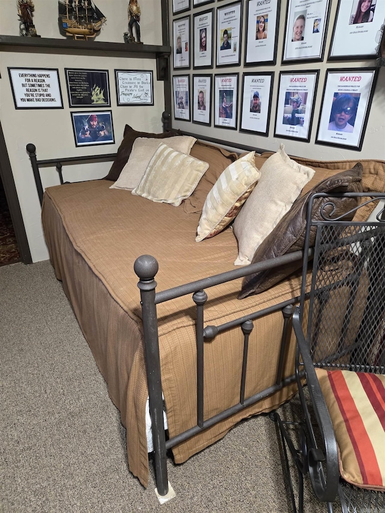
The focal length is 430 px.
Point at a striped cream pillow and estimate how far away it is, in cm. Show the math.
Position in the image: (228, 196)
Edges: (198, 242), (253, 151)
Size in pixels = √((253 − 198)² + (242 − 151)²) = 106 px
Real size ≈ 43.0 cm
Depth = focal length × real size ÷ size in pixels = 430 × 43.0 ÷ 106 = 174.4 cm
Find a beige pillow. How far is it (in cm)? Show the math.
Position in the image: (269, 202)
Edges: (234, 262), (292, 160)
Size in pixels = √((292 − 234)² + (262 − 160)²) = 117 px
Real size ≈ 44.1 cm
Depth = focal length × real size ÷ size in pixels = 430 × 44.1 ÷ 117 = 162.1 cm
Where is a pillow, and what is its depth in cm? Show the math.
Position in the image: (297, 228)
Edges: (238, 297), (360, 164)
Size in pixels = √((360 − 238)² + (297 − 164)²) = 180 px
Real size ≈ 55.5 cm
Depth = focal length × real size ÷ size in pixels = 430 × 55.5 ÷ 180 = 132.6 cm
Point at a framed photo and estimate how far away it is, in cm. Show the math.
Position in the image: (346, 107)
Edges: (335, 145), (357, 68)
Size in pixels = √((357 − 335)² + (145 − 68)²) = 80 px
Real size ≈ 31.0 cm
Depth = focal length × real size ÷ size in pixels = 430 × 31.0 ÷ 80 = 166.6 cm
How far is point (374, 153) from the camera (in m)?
1.594
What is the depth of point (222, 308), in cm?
135.4
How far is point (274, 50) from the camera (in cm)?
190.6
